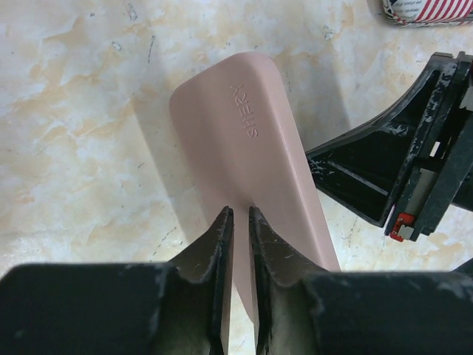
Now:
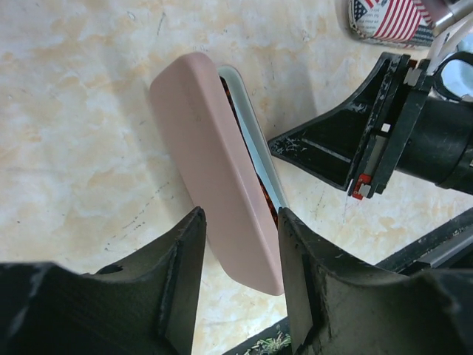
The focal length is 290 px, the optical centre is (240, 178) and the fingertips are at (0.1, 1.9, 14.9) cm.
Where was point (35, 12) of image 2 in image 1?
[10, 62]
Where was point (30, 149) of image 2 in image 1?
[24, 211]
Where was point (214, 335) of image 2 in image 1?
out of view
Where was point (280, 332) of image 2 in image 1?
out of view
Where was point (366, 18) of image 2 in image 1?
[405, 1]
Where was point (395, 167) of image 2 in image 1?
[449, 206]
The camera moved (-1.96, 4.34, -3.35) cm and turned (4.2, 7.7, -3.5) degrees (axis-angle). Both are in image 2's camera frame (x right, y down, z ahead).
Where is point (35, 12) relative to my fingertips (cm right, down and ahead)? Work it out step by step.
Match in image 1: (10, 62)
Lens distortion: small
With the camera's turn undone = (10, 62) rotated by (-4.2, -7.7, 3.5) degrees = (-45, 57)
Parallax in x = -45 - 35 = -80 px
Pixels from centre = -45 - 240 = -285 px
Depth = (focal length × move right - pixels from centre × move ahead) / parallax = (290 × (-1.96) - (-285) × (-3.35)) / (-80) = (-568.4 - 954.75) / (-80) = -1523.15 / (-80) = 19.0 cm
Right of the camera ≈ -13.6 cm
Down from the camera ≈ -11.0 cm
From the fingertips = (right, down, depth) - fingertips = (-13.6, -11.0, 19.0) - (0.1, 1.9, 14.9) = (-13.7, -12.9, 4.1) cm
If I closed now, would that point be between the fingertips? no
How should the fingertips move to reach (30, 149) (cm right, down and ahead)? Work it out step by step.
Match in image 1: (24, 211)
Lens distortion: small
With the camera's turn undone = (24, 211) rotated by (-4.2, -7.7, 3.5) degrees = (-49, 222)
Parallax in x = -49 - 30 = -79 px
Pixels from centre = -49 - 240 = -289 px
Depth = (focal length × move right - pixels from centre × move ahead) / parallax = (290 × (-1.96) - (-289) × (-3.35)) / (-79) = (-568.4 - 968.15) / (-79) = -1536.55 / (-79) = 19.4 cm
Right of the camera ≈ -14.2 cm
Down from the camera ≈ -2.0 cm
From the fingertips = (right, down, depth) - fingertips = (-14.2, -2.0, 19.4) - (0.1, 1.9, 14.9) = (-14.3, -3.9, 4.5) cm
If I closed now, would that point be between the fingertips? no
